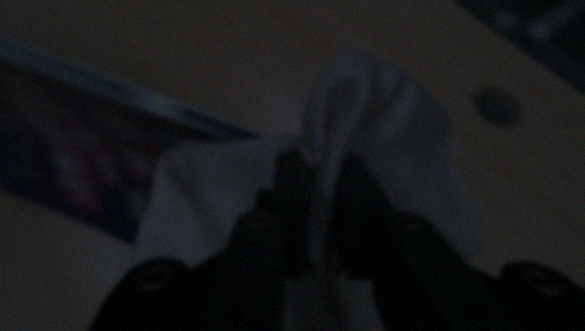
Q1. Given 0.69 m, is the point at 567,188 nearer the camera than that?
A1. Yes

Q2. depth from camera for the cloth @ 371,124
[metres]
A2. 0.121 m

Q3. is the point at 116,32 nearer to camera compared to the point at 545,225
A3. No

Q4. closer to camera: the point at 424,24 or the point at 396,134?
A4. The point at 396,134

